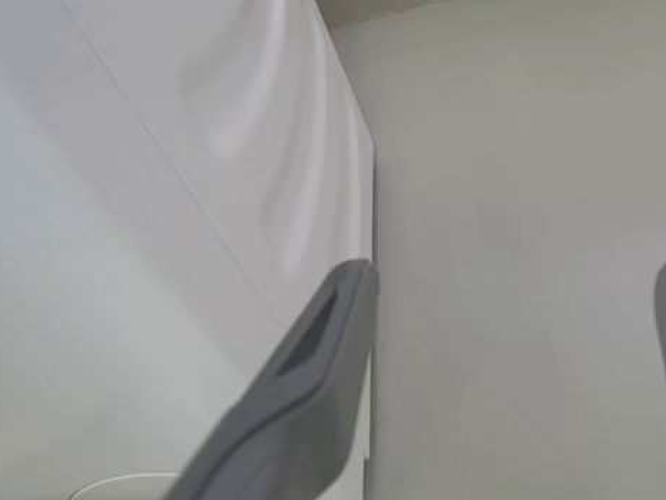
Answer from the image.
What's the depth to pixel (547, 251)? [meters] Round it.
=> approx. 0.63 m
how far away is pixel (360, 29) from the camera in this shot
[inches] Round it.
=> approx. 43 in
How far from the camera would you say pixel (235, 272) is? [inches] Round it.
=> approx. 15 in
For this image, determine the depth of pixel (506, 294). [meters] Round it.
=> approx. 0.61 m
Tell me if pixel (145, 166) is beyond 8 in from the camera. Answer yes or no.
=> yes
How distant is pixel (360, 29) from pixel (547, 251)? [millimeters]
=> approx. 602 mm
